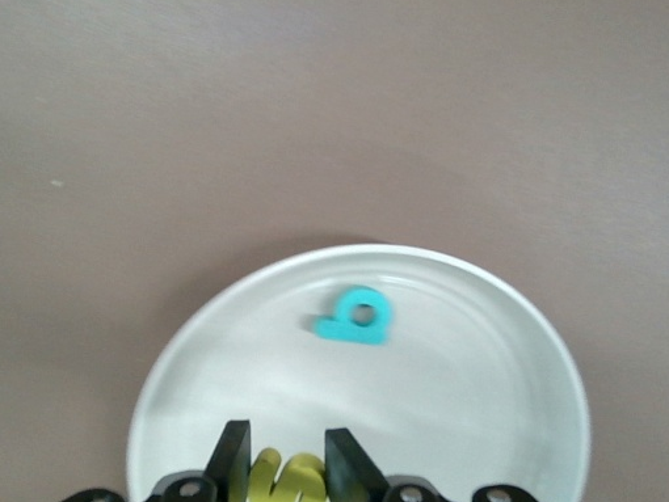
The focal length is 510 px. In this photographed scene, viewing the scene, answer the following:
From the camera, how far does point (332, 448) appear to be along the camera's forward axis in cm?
14.0

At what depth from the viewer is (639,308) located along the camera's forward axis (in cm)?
24.0

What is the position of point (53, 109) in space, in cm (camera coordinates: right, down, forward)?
(-11.5, -5.8, 20.6)

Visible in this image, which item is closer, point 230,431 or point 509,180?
point 230,431

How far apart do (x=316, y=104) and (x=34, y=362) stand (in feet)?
0.55

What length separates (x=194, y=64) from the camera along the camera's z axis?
208 mm

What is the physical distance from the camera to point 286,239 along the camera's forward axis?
222 millimetres

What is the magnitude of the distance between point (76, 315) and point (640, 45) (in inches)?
10.69

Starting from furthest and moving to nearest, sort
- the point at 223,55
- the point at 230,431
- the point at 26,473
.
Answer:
the point at 26,473 → the point at 223,55 → the point at 230,431

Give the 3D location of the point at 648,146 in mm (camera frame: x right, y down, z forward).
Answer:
(141, -47, 229)

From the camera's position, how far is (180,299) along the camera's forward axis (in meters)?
0.22

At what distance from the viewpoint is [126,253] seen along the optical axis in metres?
0.22

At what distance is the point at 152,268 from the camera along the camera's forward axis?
0.719ft

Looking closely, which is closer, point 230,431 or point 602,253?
point 230,431

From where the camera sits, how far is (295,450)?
0.23 metres

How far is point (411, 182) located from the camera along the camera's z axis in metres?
0.22

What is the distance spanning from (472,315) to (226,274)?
0.361ft

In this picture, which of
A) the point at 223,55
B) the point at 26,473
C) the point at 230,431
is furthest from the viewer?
the point at 26,473

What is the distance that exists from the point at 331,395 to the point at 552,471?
0.11m

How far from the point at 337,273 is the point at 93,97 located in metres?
0.12

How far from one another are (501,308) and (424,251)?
0.04 m

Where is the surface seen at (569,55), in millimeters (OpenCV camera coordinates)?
(101, -84, 220)

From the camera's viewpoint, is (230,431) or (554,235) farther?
(554,235)
